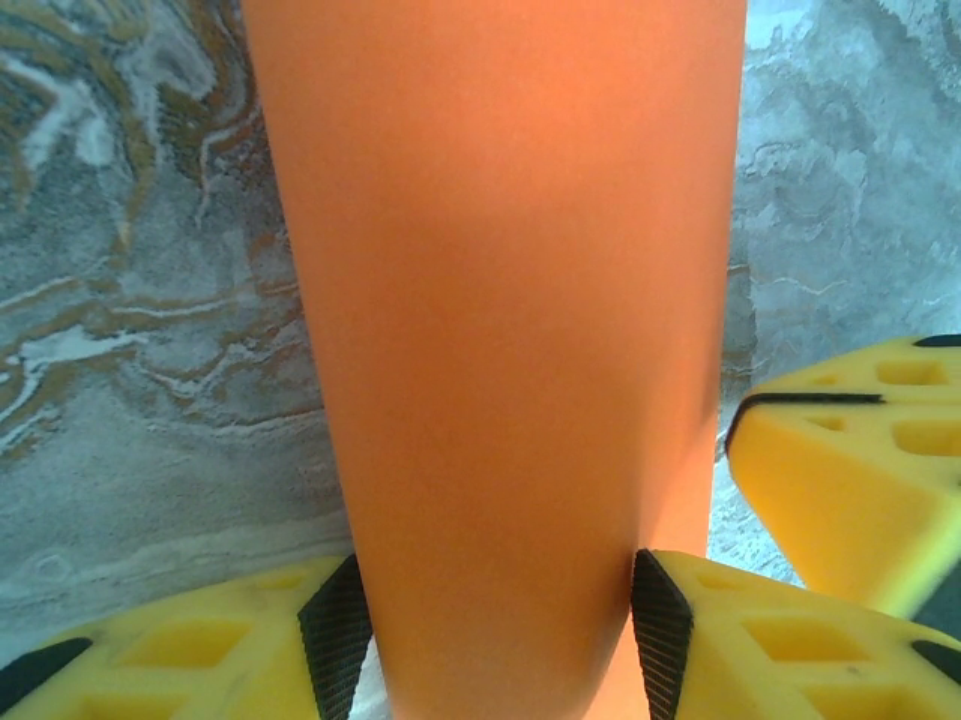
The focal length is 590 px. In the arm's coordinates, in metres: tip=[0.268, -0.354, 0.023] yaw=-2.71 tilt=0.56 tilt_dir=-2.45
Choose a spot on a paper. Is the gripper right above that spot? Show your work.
Paper: at (511, 345)
Spot straight below the gripper: (496, 582)
Gap right in the image ≈ -0.005 m, ignoring height (the point only appears right of the landing spot because of the viewpoint)
Gap up in the image ≈ 0.042 m
Image right, in the arm's axes = (cos(yaw), sin(yaw)) = (cos(-2.71), sin(-2.71)) = (-0.908, -0.418)
Image up, in the arm's axes = (-sin(yaw), cos(yaw)) = (0.418, -0.908)
Move = gap right * image right + gap up * image up = -0.005 * (-0.908, -0.418) + 0.042 * (0.418, -0.908) = (0.022, -0.036) m
Goal = tip + move = (0.268, -0.354) + (0.022, -0.036) = (0.290, -0.390) m
Length of the move = sqrt(0.022^2 + (-0.036)^2) = 0.042 m
Lined up (within 0.02 m)? 0.042 >= 0.02, so no
